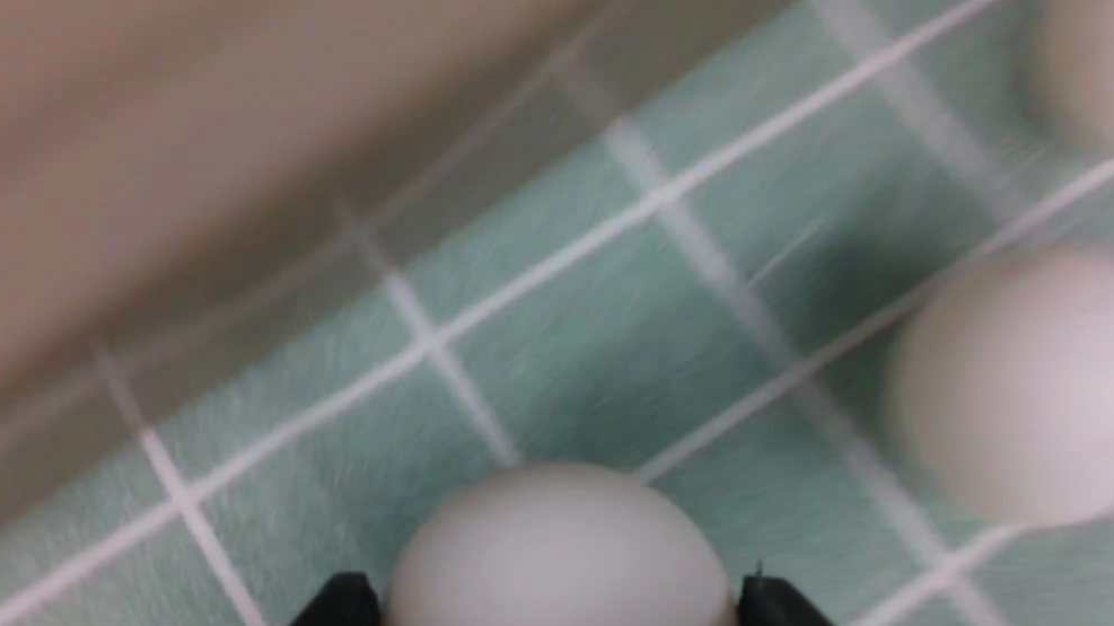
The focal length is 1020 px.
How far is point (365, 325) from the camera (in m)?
0.167
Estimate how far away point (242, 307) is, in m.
0.166
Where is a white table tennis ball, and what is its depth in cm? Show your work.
Pixel: (1045, 372)
Opposite edges: (1046, 250), (1046, 523)
Size in pixels = 523 - 250 = 273 px
True size ≈ 3.8 cm
Depth = focal length * true size / size in pixels = 1020 * 3.8 / 273 = 14.2 cm
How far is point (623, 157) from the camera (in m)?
0.180
